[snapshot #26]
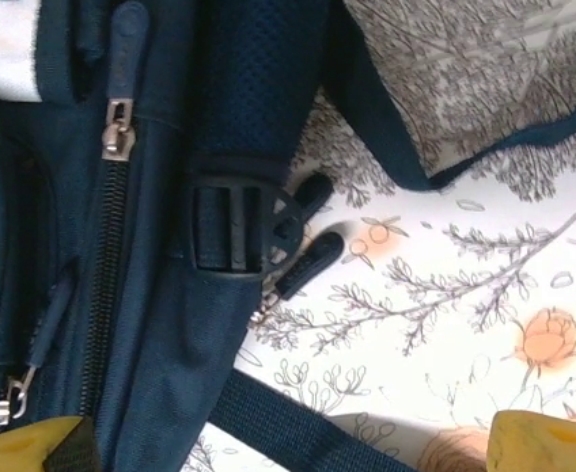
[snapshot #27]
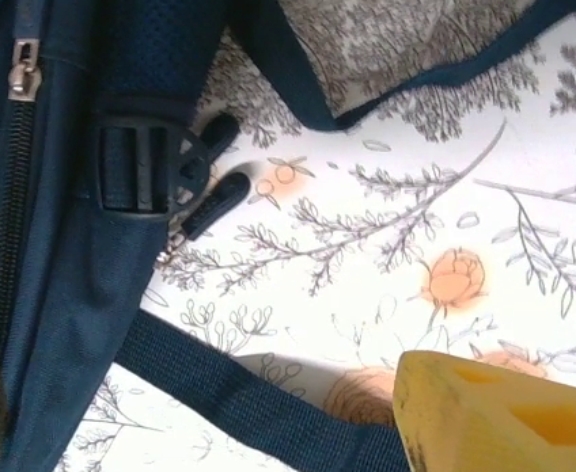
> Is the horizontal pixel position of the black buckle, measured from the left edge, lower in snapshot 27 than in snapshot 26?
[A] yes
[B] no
A
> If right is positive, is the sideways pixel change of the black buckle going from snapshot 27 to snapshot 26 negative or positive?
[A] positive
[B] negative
A
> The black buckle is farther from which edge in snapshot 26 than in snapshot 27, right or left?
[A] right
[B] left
B
